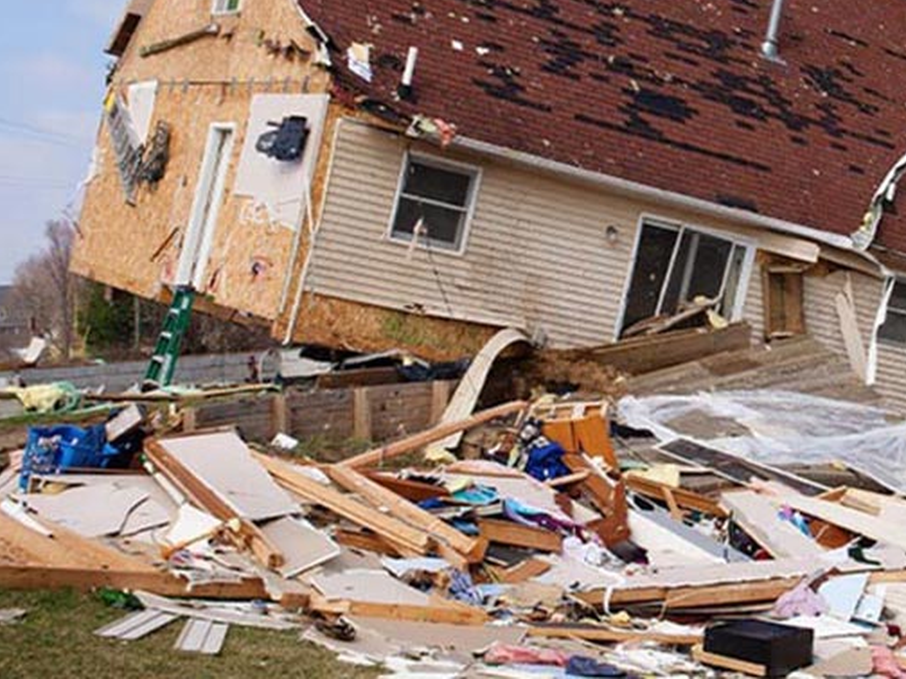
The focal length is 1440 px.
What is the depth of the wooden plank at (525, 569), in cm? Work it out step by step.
Edge pixels: (502, 580), (549, 561)
Physical size ~ 34.7 cm
Size in the image = sqrt((549 - 502)**2 + (580 - 561)**2) = 51 px
Depth = focal length * physical size / size in the image = 1440 * 34.7 / 51 = 979.8 cm
